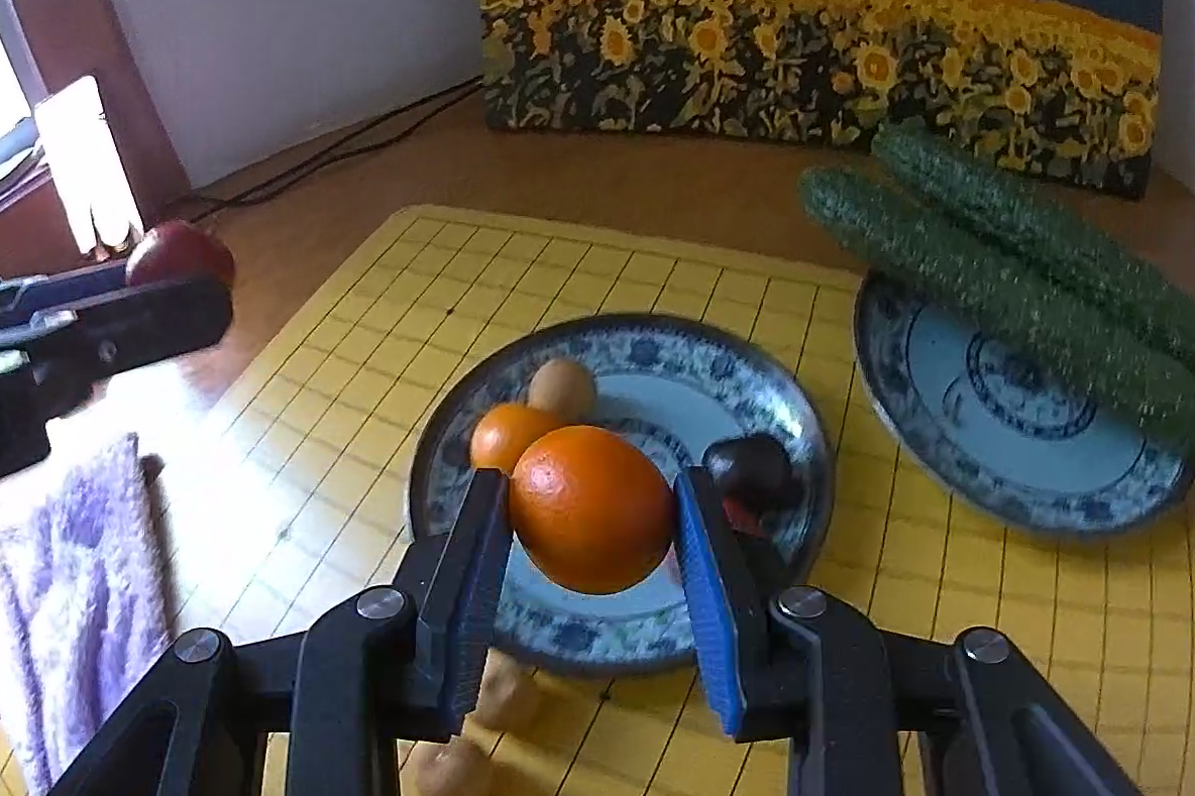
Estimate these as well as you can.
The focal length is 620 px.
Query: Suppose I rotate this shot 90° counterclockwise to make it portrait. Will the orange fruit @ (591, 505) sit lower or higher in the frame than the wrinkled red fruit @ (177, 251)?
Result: higher
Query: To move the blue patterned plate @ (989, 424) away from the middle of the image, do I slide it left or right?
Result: right
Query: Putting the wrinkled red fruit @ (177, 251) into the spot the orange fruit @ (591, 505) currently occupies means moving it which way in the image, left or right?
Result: right
